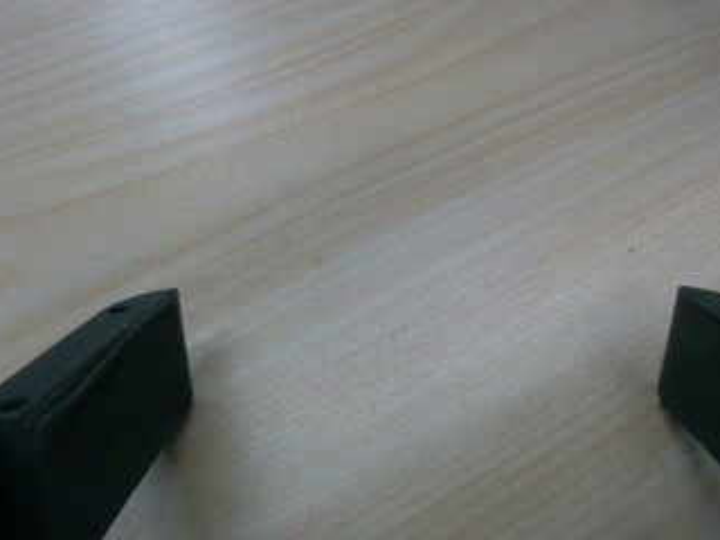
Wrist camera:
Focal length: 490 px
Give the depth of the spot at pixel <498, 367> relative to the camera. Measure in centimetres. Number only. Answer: 10.2
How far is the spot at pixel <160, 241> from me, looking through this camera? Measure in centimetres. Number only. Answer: 12.0
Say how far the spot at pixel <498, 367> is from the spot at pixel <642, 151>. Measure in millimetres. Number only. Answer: 76
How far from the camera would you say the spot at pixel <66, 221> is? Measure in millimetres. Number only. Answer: 123
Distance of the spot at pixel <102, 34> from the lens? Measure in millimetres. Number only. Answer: 158
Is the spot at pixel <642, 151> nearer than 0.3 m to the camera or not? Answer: yes
